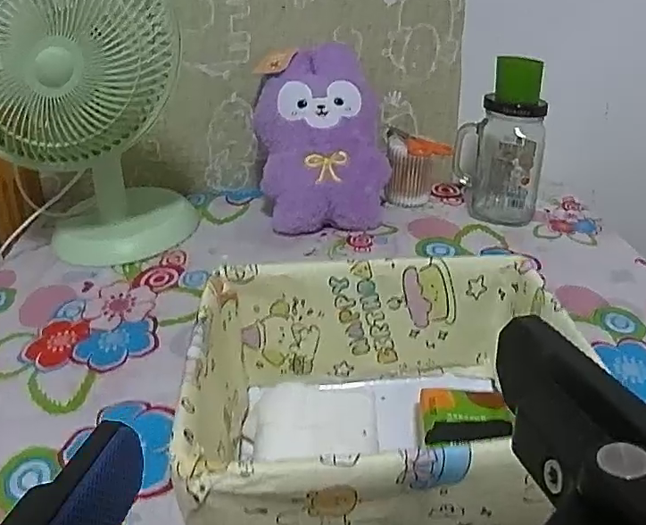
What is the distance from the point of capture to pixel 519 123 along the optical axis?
0.549 metres

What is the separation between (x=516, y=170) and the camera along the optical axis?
1.869ft

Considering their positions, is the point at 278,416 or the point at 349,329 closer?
the point at 278,416

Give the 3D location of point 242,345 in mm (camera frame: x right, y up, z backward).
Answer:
(-50, -51, -336)

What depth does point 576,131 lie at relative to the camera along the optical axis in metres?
0.701

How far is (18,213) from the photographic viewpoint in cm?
64.6

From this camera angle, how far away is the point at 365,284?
327 mm

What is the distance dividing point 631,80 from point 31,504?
82.4cm

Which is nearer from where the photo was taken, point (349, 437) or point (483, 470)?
point (483, 470)

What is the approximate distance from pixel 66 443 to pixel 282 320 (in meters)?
0.169

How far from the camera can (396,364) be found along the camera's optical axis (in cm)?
35.0

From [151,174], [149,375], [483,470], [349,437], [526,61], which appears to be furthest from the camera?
[151,174]

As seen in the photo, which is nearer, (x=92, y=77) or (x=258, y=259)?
(x=92, y=77)

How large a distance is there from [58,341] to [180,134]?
336 millimetres

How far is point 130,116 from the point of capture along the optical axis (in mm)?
456

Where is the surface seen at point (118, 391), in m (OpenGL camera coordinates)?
(-0.148, -0.092, -0.369)

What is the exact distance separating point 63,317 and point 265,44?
389 mm

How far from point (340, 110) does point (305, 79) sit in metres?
0.056

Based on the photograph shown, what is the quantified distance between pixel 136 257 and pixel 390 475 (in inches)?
16.55

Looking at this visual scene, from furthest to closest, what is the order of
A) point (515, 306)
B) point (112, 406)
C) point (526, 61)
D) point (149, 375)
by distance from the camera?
point (526, 61)
point (149, 375)
point (112, 406)
point (515, 306)

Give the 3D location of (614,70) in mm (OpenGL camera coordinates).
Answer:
(405, 273, -661)

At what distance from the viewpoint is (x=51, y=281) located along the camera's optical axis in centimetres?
50.7

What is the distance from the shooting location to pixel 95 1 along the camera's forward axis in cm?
38.8
